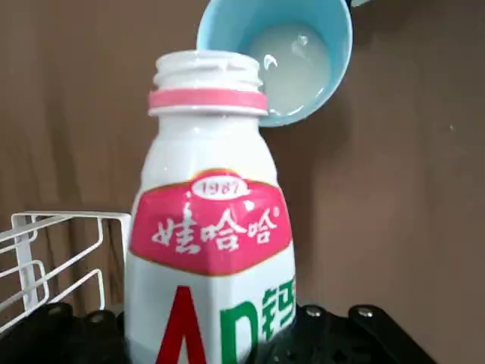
EE-frame delta to the bottle at [208, 250]	left: 0 mm, up: 42 mm, back: 69 mm
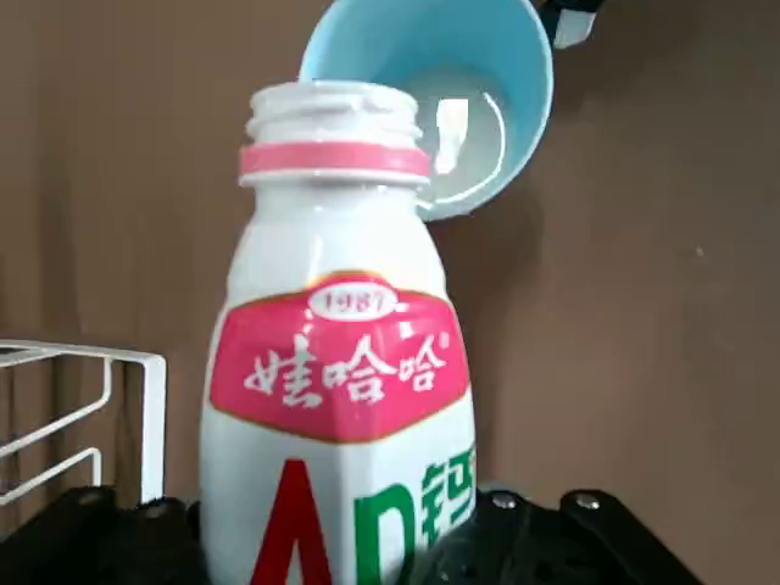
EE-frame delta to the bottle at [335, 365]	left: 0 mm, up: 48 mm, back: 68 mm
